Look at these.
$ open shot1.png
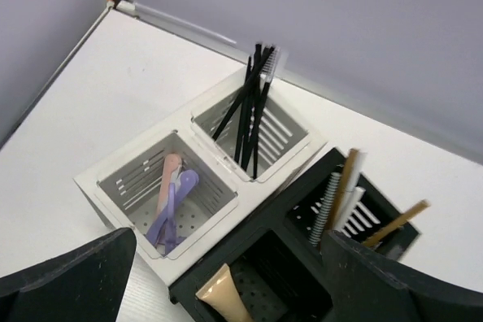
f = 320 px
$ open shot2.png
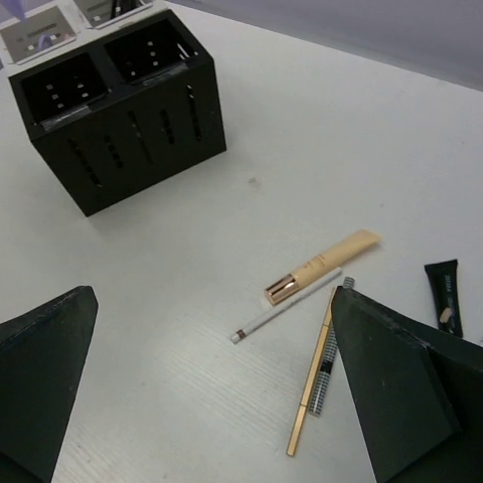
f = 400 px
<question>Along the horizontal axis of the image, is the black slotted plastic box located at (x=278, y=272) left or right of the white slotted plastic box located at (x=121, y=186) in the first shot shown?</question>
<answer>Right.</answer>
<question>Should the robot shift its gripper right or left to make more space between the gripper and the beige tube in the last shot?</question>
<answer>Left.</answer>
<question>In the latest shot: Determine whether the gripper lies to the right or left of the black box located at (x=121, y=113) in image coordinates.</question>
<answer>Right.</answer>
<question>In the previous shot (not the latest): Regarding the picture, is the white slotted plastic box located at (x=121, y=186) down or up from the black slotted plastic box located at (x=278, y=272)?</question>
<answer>Up.</answer>
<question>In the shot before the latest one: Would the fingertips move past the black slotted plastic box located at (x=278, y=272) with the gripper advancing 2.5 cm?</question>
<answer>No.</answer>
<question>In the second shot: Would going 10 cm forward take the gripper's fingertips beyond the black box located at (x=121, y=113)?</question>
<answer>No.</answer>
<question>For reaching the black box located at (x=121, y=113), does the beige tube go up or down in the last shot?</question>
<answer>Up.</answer>
